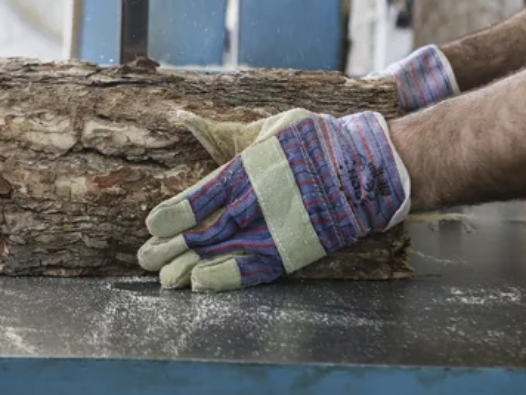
| the work glove at pixel (275, 198) depth value | 1121 millimetres. |
| point (271, 176) depth (from camera) | 1120 millimetres. |
| sensor-to-point (228, 203) distance | 1135 millimetres. |
| point (46, 77) distance from lens | 1237 millimetres. |
| the work glove at pixel (275, 198)–point (520, 157) distance | 205 millimetres. |
| camera depth of point (520, 157) | 1076 millimetres. |
| point (228, 203) ↔ point (46, 77) distance | 225 millimetres. |
